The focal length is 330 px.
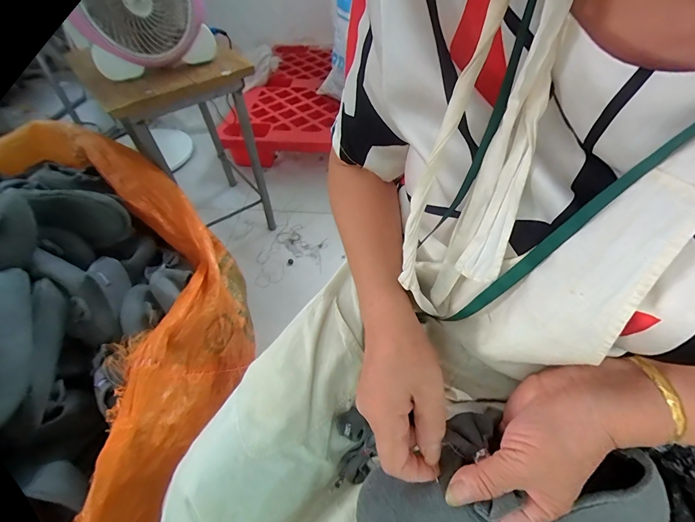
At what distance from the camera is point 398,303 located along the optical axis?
27.9cm

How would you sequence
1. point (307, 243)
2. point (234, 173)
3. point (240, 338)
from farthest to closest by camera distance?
point (234, 173), point (307, 243), point (240, 338)

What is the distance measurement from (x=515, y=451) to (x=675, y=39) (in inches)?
9.59

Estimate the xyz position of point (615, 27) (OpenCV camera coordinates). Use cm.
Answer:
(11.7, -10.1, 14.3)

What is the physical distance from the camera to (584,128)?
15.8 centimetres

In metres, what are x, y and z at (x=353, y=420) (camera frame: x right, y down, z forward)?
(0.006, 0.167, 0.345)

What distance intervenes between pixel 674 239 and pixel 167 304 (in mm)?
670

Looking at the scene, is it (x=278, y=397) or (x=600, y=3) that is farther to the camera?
(x=278, y=397)

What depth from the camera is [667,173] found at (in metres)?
0.137

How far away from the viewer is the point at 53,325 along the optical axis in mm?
539

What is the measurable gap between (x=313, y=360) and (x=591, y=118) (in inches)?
12.37

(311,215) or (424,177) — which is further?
(311,215)

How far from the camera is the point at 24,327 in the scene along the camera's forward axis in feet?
1.656

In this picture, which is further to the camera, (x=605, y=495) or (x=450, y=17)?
(x=605, y=495)

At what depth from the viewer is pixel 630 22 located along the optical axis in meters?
0.138

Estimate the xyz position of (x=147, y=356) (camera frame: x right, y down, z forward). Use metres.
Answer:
(-0.265, 0.127, 0.435)

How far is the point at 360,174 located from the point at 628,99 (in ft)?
0.795

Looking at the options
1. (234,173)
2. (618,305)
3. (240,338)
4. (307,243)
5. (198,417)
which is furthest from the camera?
(234,173)

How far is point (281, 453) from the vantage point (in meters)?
0.318

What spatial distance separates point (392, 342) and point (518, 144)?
16.3cm

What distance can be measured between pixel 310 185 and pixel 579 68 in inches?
45.80

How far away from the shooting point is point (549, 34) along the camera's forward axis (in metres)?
0.141

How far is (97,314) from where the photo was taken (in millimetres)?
579
